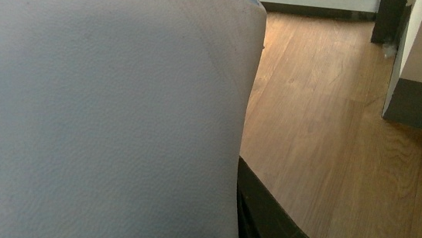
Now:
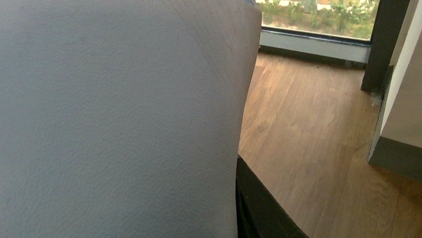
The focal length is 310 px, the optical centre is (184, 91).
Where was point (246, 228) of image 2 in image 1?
on the gripper
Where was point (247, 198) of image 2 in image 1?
on the gripper
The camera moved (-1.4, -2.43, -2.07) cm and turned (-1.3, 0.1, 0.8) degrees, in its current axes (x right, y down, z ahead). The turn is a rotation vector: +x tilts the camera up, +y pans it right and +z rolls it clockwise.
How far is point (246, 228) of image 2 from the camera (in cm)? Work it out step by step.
Match in image 1: it moves with the camera, so can't triangulate
Depth: about 6.5 cm
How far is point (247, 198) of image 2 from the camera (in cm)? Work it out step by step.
Match in image 1: it moves with the camera, so can't triangulate
Depth: about 7.2 cm
